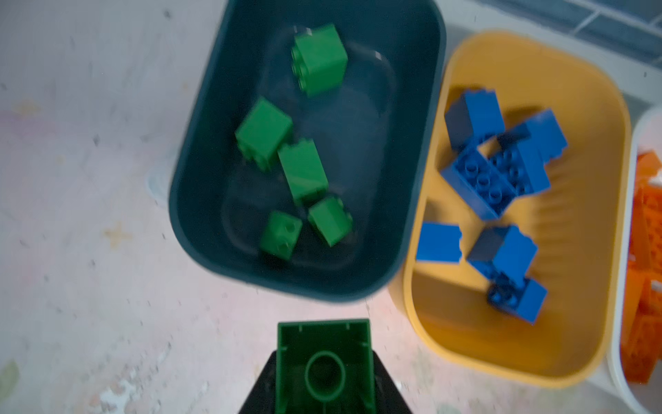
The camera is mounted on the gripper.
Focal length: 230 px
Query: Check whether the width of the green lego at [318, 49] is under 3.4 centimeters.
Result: No
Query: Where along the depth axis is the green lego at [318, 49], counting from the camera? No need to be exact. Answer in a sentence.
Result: Relative to the camera, the green lego at [318, 49] sits at a depth of 20 centimeters.
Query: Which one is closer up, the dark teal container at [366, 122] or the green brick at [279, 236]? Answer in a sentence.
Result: Between the dark teal container at [366, 122] and the green brick at [279, 236], the one more in the foreground is the green brick.
